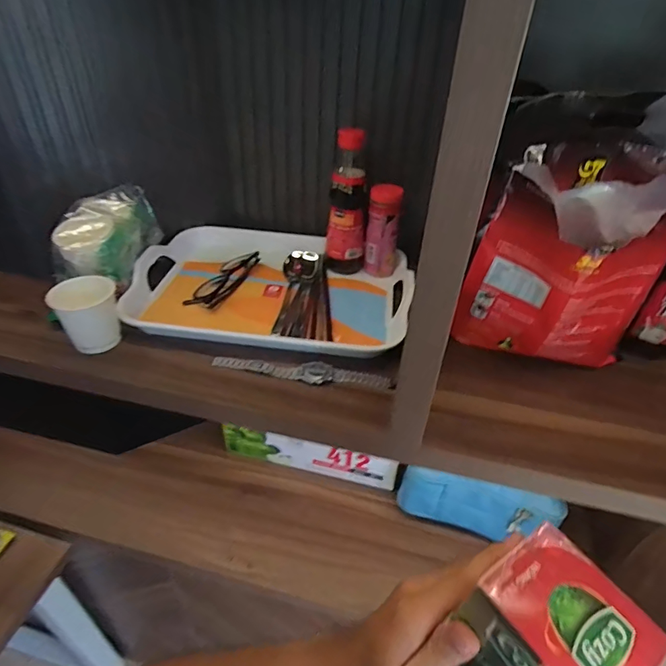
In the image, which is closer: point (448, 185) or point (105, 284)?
point (448, 185)

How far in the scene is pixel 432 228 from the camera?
1.008ft

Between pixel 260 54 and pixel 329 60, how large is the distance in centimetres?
9.0

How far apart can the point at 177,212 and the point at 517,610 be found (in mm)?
613

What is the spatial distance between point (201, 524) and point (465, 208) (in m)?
0.82

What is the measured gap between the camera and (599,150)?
17.74 inches

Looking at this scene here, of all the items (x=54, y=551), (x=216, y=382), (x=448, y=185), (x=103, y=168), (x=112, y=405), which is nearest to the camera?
(x=448, y=185)

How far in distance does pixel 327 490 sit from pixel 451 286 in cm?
64.4

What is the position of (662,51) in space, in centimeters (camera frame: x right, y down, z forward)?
(41.2, -35.2, 56.2)

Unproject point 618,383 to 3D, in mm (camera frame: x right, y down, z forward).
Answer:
(358, 63, 565)

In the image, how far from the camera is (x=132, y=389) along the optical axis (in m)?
0.48

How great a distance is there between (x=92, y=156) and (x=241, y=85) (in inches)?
8.49

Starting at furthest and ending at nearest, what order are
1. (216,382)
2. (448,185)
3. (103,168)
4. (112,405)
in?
(112,405), (103,168), (216,382), (448,185)

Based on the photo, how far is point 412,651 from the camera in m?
0.28

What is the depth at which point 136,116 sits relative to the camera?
63.5 cm

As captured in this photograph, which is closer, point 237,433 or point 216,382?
point 216,382

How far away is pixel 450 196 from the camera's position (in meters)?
0.29

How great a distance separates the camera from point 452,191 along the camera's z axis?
28.8cm

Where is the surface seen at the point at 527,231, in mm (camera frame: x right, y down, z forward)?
(195, -102, 450)

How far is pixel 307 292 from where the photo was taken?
2.022 ft

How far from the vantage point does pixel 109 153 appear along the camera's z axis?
0.58m

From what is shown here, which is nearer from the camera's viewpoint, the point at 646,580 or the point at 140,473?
the point at 646,580

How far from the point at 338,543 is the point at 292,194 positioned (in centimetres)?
63.1
